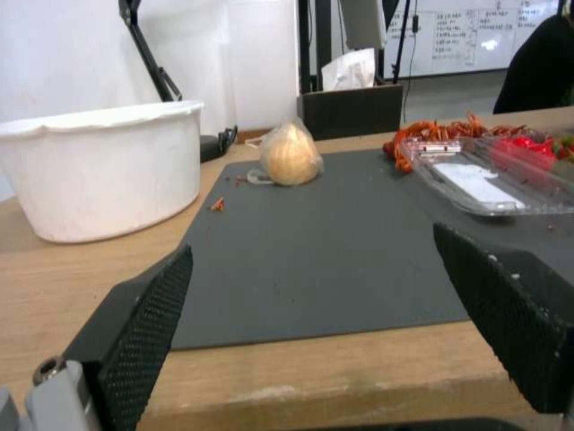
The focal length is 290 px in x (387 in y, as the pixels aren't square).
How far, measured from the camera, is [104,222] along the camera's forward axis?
0.30 metres

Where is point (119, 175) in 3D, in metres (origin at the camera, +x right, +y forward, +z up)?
(-0.164, 0.285, 0.032)

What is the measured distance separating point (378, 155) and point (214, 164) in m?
0.30

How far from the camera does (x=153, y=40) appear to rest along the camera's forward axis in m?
0.68

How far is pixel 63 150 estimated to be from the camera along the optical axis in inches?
10.23

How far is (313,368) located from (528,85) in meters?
2.07

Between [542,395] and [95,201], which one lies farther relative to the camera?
[95,201]

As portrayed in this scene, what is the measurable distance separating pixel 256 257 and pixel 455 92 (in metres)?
3.08

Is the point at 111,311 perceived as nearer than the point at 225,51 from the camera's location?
Yes

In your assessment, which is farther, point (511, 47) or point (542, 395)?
point (511, 47)

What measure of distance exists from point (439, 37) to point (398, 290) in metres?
2.78

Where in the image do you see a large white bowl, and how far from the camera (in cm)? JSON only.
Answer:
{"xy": [98, 167], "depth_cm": 27.5}

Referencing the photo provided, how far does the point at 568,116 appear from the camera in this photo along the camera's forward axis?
63.7 centimetres

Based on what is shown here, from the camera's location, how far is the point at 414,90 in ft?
8.78

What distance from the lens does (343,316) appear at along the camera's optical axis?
0.18 m

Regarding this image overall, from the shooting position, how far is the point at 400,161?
15.22 inches

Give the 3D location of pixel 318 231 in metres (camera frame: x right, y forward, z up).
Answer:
(0.030, 0.273, -0.010)

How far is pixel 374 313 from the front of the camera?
6.98 inches
